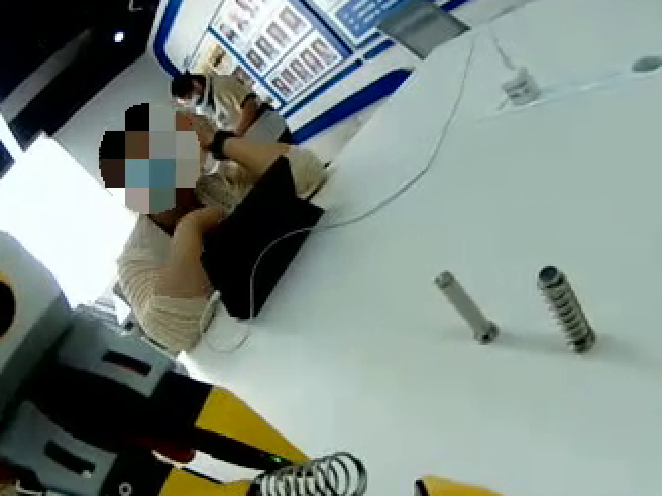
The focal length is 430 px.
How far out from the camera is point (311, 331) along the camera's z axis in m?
0.440

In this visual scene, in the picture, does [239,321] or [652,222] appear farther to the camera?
[239,321]

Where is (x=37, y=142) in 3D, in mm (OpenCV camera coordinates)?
(-3116, -1198, 3643)

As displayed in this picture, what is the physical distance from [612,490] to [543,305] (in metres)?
0.132

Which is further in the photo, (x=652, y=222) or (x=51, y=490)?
(x=652, y=222)

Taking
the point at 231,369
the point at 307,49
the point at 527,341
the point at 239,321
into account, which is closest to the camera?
the point at 527,341

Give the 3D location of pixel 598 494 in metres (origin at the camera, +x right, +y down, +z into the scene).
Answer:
(0.118, 0.106, 0.136)

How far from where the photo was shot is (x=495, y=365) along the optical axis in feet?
0.782

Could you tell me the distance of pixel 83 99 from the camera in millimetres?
3987

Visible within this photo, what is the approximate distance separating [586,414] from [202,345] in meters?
0.609

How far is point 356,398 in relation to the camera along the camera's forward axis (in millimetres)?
310

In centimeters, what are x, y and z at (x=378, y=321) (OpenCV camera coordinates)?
(4.2, 6.4, 36.7)

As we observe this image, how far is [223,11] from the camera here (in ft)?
10.307

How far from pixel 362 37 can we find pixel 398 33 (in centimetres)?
98.5

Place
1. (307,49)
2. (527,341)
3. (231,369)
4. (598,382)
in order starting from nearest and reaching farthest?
1. (598,382)
2. (527,341)
3. (231,369)
4. (307,49)

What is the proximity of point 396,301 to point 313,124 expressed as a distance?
3.587 meters

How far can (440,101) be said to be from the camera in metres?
0.705

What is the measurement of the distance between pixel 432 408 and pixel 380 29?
189.3 cm

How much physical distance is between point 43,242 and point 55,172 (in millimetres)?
750

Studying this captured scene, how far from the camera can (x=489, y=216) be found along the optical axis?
1.177 feet

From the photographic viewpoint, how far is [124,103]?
422.3 cm

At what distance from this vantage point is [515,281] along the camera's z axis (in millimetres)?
279

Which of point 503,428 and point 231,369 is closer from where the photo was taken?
point 503,428
